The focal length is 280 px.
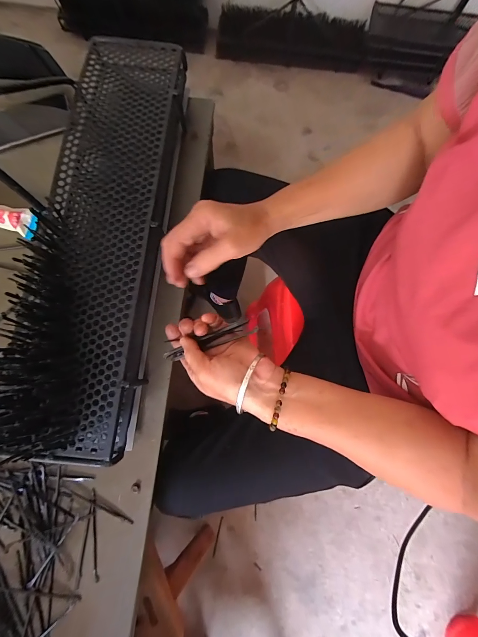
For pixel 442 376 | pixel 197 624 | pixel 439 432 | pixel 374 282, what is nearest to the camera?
pixel 442 376

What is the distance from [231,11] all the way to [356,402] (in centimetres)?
158.6

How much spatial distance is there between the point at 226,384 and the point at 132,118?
1.344ft

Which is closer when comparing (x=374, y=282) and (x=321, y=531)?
(x=374, y=282)

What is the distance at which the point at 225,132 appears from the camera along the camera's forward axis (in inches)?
43.90

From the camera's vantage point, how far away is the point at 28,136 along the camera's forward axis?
498 millimetres

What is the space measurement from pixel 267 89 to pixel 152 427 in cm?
144.8

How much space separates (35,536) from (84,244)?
392mm

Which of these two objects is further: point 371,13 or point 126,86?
point 371,13

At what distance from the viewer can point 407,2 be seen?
111.2cm

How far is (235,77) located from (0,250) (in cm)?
131.2

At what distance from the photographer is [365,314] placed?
33.9cm

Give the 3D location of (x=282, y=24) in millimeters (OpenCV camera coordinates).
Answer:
(175, -1189, 1133)

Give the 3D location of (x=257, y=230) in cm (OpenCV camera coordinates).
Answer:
(1.9, -9.2, 29.3)

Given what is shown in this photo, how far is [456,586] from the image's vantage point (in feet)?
2.777

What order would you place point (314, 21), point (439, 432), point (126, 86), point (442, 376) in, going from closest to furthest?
point (442, 376) < point (439, 432) < point (126, 86) < point (314, 21)

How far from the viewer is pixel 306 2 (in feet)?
3.633

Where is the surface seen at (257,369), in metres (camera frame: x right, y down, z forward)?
(0.019, 0.051, 0.279)

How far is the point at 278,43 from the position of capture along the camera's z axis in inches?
45.95

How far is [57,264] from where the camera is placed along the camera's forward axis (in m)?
0.362

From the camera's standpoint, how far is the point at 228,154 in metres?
1.102

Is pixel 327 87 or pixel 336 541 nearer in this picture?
pixel 336 541

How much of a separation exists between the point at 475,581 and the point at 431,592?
0.136 metres
